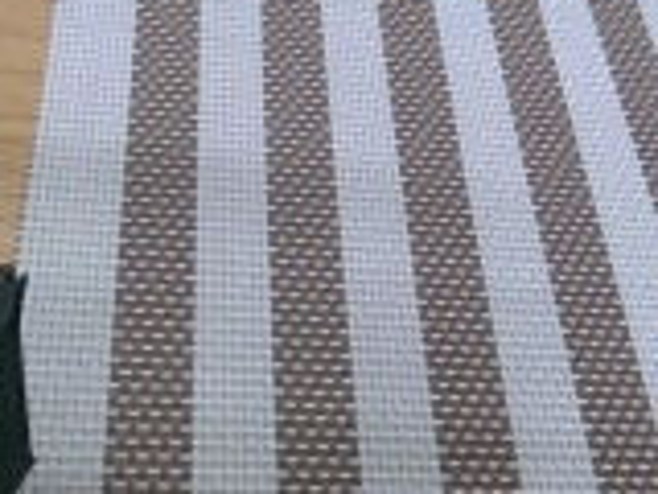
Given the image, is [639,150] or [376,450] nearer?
[376,450]

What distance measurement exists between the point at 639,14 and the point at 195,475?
134 millimetres

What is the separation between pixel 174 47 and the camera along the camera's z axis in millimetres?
157

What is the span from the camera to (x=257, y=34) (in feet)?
0.533

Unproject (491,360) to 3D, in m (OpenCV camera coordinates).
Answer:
(0.024, 0.017, 0.134)

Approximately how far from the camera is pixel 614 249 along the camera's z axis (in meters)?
0.151

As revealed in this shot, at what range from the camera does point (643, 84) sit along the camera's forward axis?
176 millimetres

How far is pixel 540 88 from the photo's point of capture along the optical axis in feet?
0.555

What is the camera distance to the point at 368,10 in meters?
0.172

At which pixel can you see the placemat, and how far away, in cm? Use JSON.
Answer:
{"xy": [474, 187], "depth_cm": 15.2}

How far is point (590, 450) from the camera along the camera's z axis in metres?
0.129

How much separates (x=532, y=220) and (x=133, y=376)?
0.071 m

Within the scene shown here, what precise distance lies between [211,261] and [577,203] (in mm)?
64

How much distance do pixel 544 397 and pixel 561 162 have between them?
4.7cm

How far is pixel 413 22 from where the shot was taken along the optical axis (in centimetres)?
17.3

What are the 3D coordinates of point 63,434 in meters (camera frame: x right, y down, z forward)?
(-0.035, 0.024, 0.114)

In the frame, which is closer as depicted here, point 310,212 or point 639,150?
point 310,212
